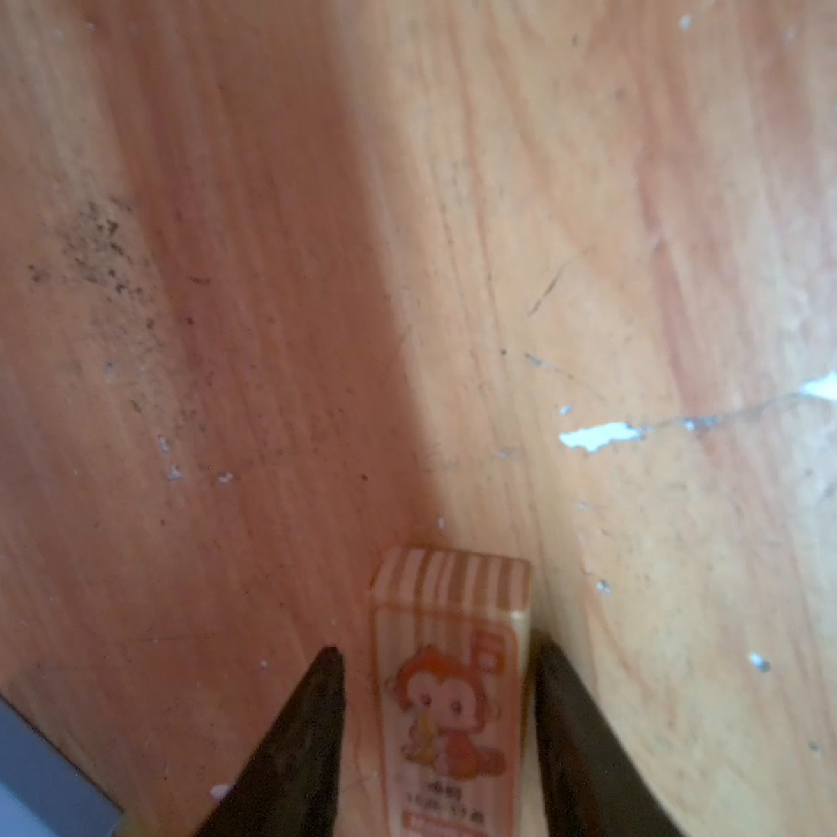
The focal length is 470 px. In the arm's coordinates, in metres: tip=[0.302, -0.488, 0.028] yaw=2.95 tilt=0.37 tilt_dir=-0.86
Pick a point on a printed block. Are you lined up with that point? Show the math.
Printed block: pixel (449, 697)
Where the gripper would land: (439, 669)
Offset right in the image ≈ 0.005 m
Offset up in the image ≈ 0.005 m, ignoring height (the point only appears below the landing spot because of the viewpoint)
Image right, in the arm's axes = (cos(yaw), sin(yaw)) = (cos(2.95), sin(2.95)) = (-0.982, 0.190)
Image up, in the arm's axes = (-sin(yaw), cos(yaw)) = (-0.190, -0.982)
Move = offset right * image right + offset up * image up = 0.005 * (-0.982, 0.190) + 0.005 * (-0.190, -0.982) = (-0.006, -0.004) m
New position = tip + move = (0.302, -0.488) + (-0.006, -0.004) = (0.296, -0.492) m
Distance to move = sqrt((-0.006)^2 + (-0.004)^2) = 0.007 m
Lined up (within 0.02 m)? 0.007 < 0.02, so yes
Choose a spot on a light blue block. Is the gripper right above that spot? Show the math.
Light blue block: pixel (16, 775)
Where the gripper would land: (439, 669)
Offset right in the image ≈ -0.133 m
Offset up in the image ≈ -0.065 m
Image right, in the arm's axes = (cos(yaw), sin(yaw)) = (cos(2.95), sin(2.95)) = (-0.982, 0.190)
Image up, in the arm's axes = (-sin(yaw), cos(yaw)) = (-0.190, -0.982)
Move = offset right * image right + offset up * image up = -0.133 * (-0.982, 0.190) + (-0.065) * (-0.190, -0.982) = (0.143, 0.039) m
New position = tip + move = (0.302, -0.488) + (0.143, 0.039) = (0.445, -0.449) m
Distance to move = sqrt(0.143^2 + 0.039^2) = 0.148 m
Lined up (within 0.02 m)? 0.148 >= 0.02, so no
